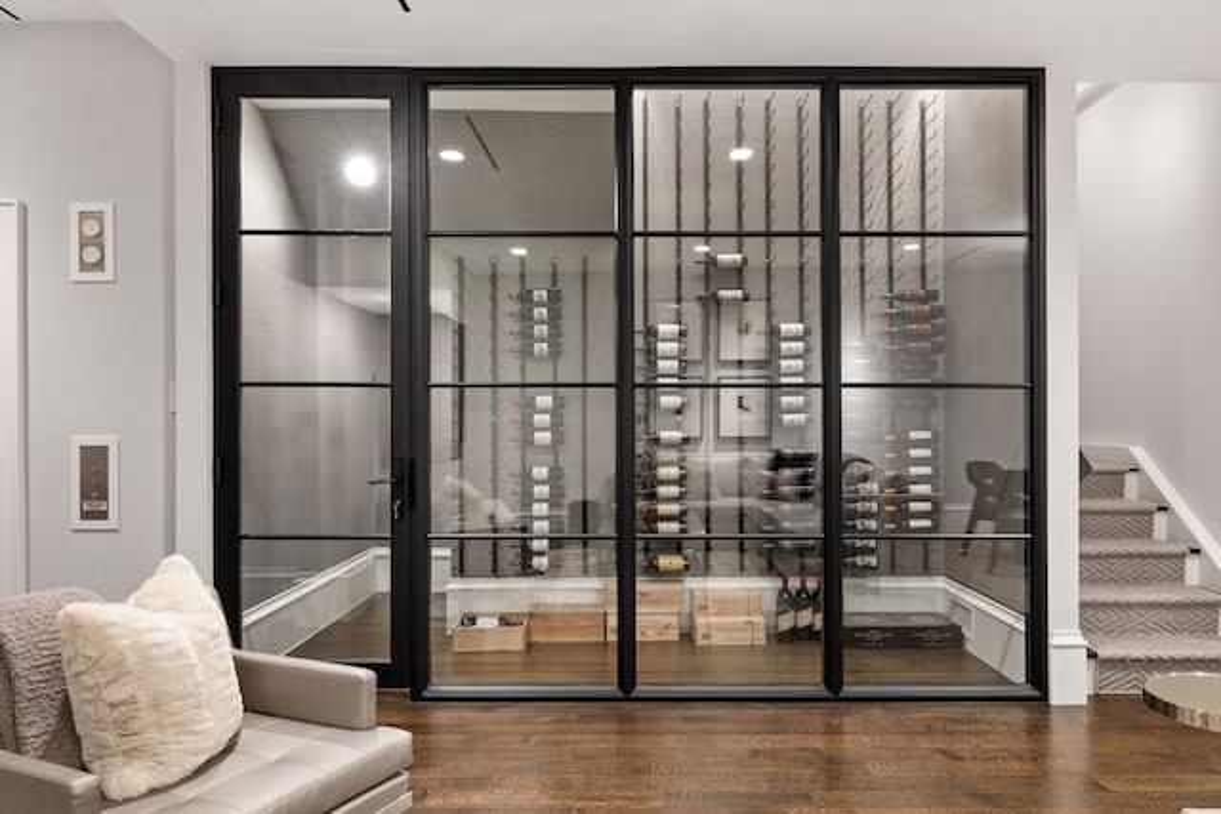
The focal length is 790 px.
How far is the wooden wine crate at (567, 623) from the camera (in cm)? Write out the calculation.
Endpoints: (527, 623), (606, 623)
Physical size ≈ 34.1 cm
Size in the image = 606 − 527 = 79 px
Depth = focal length × physical size / size in the image = 790 × 34.1 / 79 = 341.0 cm
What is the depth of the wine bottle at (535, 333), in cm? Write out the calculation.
Endpoints: (507, 332), (563, 333)
Physical size ≈ 24.0 cm
Size in the image = √((563 − 507)² + (333 − 332)²) = 56 px
Depth = focal length × physical size / size in the image = 790 × 24.0 / 56 = 338.6 cm
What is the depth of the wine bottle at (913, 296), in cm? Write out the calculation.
Endpoints: (880, 296), (940, 296)
Physical size ≈ 25.9 cm
Size in the image = 940 − 880 = 60 px
Depth = focal length × physical size / size in the image = 790 × 25.9 / 60 = 341.0 cm
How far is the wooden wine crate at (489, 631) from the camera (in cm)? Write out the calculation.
Endpoints: (451, 633), (528, 633)
Physical size ≈ 33.7 cm
Size in the image = 528 − 451 = 77 px
Depth = focal length × physical size / size in the image = 790 × 33.7 / 77 = 345.8 cm
